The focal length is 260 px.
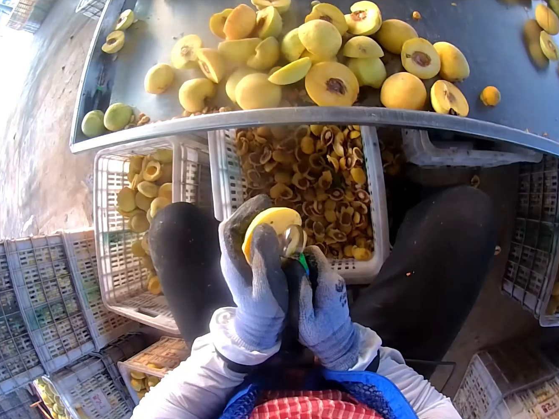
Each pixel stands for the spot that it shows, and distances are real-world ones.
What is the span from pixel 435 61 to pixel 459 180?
0.484 m

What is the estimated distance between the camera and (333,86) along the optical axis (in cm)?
31.5

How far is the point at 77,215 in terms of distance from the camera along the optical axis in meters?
1.054

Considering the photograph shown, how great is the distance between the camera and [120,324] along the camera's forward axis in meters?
0.873

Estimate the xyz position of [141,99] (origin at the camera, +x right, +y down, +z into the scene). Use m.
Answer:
(-0.281, -0.234, 0.447)

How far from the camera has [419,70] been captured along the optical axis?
0.963 ft

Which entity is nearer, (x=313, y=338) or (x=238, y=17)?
(x=313, y=338)

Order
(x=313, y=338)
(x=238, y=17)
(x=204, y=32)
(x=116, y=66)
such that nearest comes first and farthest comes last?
(x=313, y=338) < (x=238, y=17) < (x=204, y=32) < (x=116, y=66)

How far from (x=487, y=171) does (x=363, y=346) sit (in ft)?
2.260

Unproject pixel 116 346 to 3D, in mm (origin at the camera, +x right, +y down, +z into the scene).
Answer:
(-705, 602, 850)

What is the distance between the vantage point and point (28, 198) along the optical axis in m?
1.269

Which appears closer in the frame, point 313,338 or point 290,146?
point 313,338

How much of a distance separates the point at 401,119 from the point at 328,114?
9.4 centimetres

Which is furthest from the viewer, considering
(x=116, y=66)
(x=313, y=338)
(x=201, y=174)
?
(x=201, y=174)

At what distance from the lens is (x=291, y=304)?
0.779 feet

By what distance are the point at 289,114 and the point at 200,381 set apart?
1.140 feet

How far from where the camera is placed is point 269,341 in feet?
0.837

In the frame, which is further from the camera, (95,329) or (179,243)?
(95,329)

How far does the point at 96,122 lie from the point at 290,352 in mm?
586

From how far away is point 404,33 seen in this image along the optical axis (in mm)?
283

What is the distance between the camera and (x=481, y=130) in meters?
0.252

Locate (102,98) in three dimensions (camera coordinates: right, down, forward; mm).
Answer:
(-422, -278, 476)

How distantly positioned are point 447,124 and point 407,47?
0.128 m
